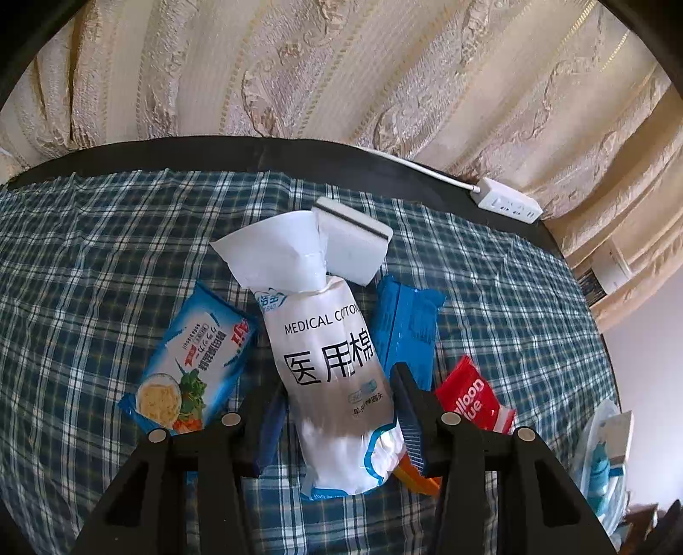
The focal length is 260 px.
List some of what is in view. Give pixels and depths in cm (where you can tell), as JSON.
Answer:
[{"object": "plaid cloth", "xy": [86, 278]}, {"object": "noodle packet", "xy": [188, 367], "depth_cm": 11.9}, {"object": "white case", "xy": [354, 243], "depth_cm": 17.5}, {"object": "cotton bag", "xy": [331, 372], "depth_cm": 9.9}, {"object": "blue pack", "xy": [408, 331], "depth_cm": 17.1}]

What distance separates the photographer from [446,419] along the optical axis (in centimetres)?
7.5

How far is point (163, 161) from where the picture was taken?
216 mm

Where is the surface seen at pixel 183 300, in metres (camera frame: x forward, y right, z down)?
(0.156, -0.109, 0.001)

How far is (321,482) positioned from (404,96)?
35.7 cm

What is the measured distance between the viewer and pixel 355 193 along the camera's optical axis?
0.27 m

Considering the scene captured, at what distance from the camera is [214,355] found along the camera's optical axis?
0.418 feet

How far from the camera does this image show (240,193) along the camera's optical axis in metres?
0.22

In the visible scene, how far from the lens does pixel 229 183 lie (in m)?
0.22

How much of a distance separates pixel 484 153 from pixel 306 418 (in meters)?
0.41

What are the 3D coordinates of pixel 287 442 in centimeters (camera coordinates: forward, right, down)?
(13.1, -3.2, 8.1)

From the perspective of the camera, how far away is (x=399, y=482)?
13.6 cm

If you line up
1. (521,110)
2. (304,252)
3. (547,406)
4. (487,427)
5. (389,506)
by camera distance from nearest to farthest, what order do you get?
(304,252), (389,506), (487,427), (547,406), (521,110)

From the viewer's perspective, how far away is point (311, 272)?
96 millimetres

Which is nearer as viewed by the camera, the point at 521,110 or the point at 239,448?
the point at 239,448

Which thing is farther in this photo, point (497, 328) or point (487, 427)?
point (497, 328)

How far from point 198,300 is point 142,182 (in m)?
0.18

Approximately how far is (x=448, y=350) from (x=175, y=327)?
7.75 inches
